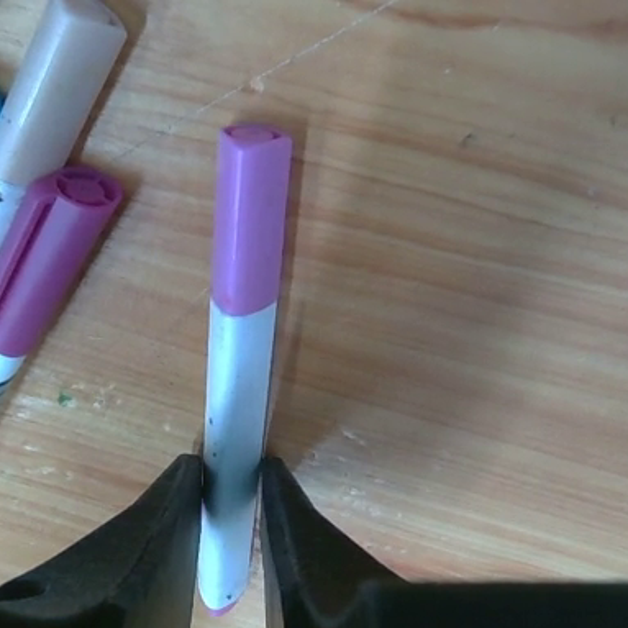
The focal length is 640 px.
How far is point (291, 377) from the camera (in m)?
0.134
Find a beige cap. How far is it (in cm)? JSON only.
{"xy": [77, 40], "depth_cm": 9.5}
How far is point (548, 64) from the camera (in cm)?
9.4
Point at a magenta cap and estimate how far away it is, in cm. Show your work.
Location: (68, 209)
Edges: (5, 238), (77, 277)
Apparent span = sqrt((77 - 5)**2 + (277 - 238)**2) = 82 px
Actual span ~ 1.4 cm
Distance = focal length * actual span / apparent span = 640 * 1.4 / 82 = 10.9 cm
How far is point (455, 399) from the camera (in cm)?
13.1
